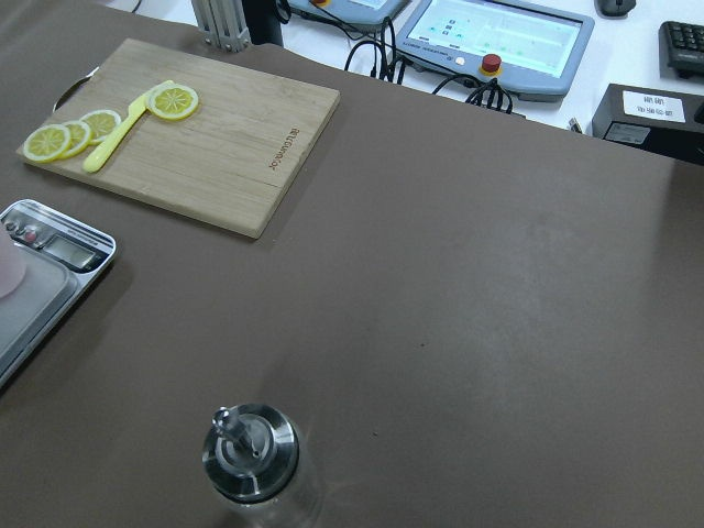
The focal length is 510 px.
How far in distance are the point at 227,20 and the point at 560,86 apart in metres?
0.502

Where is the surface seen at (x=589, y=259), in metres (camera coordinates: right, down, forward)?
(0.247, -0.004, 0.533)

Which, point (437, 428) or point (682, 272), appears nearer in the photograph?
point (437, 428)

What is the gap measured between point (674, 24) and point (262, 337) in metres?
0.892

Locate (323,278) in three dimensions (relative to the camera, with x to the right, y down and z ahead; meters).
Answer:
(-0.031, 0.017, 0.528)

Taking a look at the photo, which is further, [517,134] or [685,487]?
[517,134]

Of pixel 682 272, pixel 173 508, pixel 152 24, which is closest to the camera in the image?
pixel 173 508

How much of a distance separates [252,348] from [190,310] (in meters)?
0.078

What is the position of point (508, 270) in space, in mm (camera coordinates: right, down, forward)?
(161, 8, 528)

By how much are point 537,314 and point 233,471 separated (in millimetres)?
343

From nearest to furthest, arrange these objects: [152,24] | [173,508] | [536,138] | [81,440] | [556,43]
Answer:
1. [173,508]
2. [81,440]
3. [536,138]
4. [152,24]
5. [556,43]

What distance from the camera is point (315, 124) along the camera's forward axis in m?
0.625

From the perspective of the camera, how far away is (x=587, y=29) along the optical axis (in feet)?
2.814

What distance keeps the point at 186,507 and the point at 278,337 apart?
16.3 centimetres

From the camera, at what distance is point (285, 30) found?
0.914m

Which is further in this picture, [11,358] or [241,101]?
[241,101]

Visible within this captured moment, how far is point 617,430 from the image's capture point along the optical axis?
1.443ft

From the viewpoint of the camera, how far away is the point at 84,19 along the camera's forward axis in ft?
2.557

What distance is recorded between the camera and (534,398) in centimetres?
45.6

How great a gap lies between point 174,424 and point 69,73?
54.1 centimetres

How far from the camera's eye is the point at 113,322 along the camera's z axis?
50.5cm

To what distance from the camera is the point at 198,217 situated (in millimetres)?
564

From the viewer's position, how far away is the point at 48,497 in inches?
16.52
